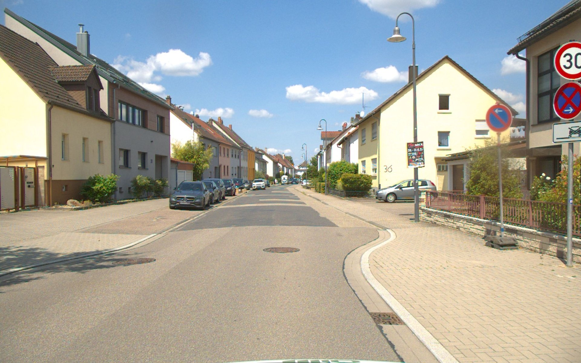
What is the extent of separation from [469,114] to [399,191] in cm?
1078

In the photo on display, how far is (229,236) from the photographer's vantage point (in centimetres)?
1374

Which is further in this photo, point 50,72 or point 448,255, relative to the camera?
point 50,72

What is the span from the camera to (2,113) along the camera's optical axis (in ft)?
79.9

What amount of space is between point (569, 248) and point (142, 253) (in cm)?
857

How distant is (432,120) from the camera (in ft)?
125

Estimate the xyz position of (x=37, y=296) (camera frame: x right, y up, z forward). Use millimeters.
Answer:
(-3618, -1588, 6874)

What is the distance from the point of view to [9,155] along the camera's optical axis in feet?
79.9

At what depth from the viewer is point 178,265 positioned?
9058 millimetres

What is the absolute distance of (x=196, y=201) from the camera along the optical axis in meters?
25.8

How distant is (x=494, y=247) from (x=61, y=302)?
8.55m

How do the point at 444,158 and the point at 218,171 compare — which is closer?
the point at 444,158

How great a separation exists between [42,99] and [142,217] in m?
8.48

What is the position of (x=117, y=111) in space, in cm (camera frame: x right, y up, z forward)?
(-1251, 447, 3435)

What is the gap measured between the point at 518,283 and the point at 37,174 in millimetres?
23550

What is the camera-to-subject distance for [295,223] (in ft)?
54.4

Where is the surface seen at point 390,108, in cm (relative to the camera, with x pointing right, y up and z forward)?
(736, 517, 3783)

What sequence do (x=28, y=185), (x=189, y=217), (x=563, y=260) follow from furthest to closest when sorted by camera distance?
(x=28, y=185), (x=189, y=217), (x=563, y=260)

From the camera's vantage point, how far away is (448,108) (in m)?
38.1

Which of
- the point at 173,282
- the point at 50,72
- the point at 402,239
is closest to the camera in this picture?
the point at 173,282

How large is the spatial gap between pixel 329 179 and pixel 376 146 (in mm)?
9999

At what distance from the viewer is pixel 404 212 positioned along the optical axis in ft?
73.6

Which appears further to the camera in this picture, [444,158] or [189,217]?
[444,158]
